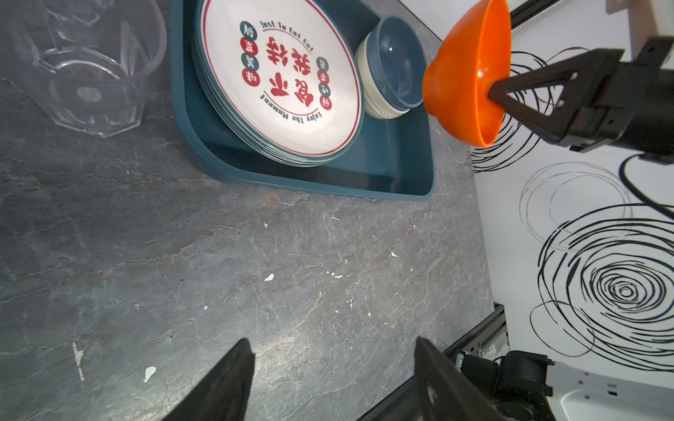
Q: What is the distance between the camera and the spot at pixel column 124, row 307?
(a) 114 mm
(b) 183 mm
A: b
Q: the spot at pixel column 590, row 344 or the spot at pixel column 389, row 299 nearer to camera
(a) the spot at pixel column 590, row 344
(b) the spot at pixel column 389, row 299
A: b
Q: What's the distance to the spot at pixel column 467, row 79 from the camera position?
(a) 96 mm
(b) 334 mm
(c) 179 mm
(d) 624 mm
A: c
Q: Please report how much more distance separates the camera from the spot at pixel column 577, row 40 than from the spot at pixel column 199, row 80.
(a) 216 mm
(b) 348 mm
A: b
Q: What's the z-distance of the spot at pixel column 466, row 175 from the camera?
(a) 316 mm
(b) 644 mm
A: b
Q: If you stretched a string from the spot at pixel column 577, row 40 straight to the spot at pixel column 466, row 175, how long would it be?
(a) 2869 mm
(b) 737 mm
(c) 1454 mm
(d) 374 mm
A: d
